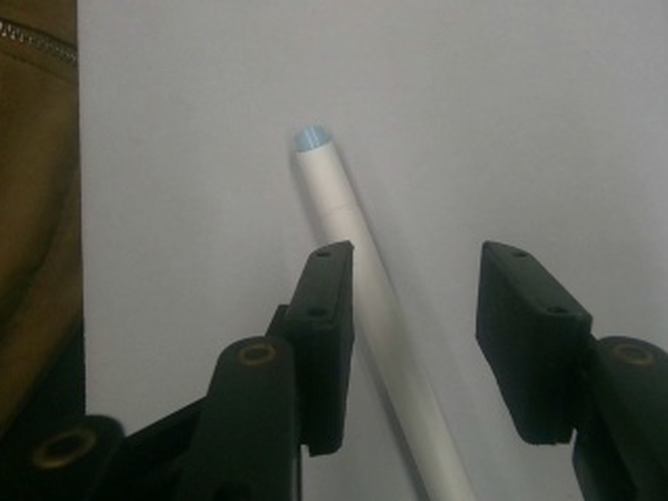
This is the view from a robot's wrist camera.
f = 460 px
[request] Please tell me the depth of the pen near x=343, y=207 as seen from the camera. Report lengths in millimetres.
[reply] Approx. 148 millimetres.
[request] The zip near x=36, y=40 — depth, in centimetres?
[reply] Approx. 18.8 centimetres.
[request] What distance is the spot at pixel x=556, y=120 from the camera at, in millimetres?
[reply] Approx. 154 millimetres.
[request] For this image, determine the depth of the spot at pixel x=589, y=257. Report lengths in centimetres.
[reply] Approx. 14.6 centimetres.
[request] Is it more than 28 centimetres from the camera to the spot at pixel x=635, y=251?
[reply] No.
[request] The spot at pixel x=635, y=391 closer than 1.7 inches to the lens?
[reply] No.
